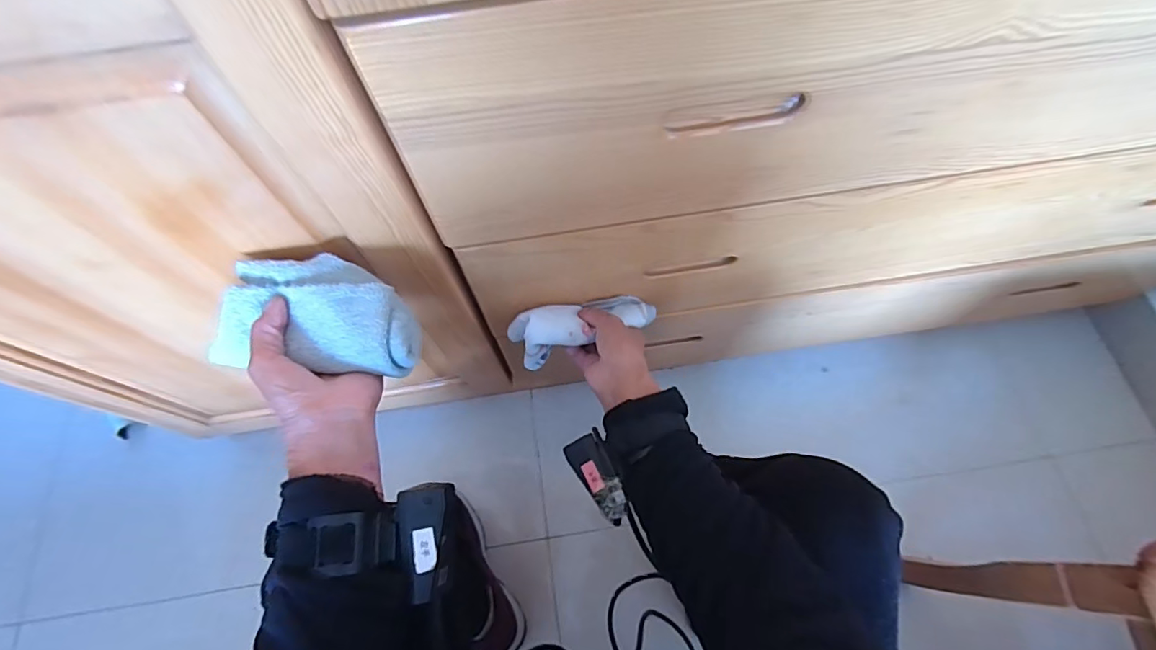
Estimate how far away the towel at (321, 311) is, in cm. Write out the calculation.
Endpoints: (218, 316), (421, 330)
Real span ≈ 15.1 cm
Apparent span = √((421 - 218)² + (330 - 316)²) = 203 px
Focal length ≈ 530 px
Depth = focal length · real span / apparent span = 530 · 15.1 / 203 = 39.4 cm
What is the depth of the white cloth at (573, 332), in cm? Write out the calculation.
Endpoints: (523, 360), (656, 307)
Real span ≈ 14.7 cm
Apparent span = √((656 - 523)² + (360 - 307)²) = 143 px
Depth = focal length · real span / apparent span = 530 · 14.7 / 143 = 54.5 cm
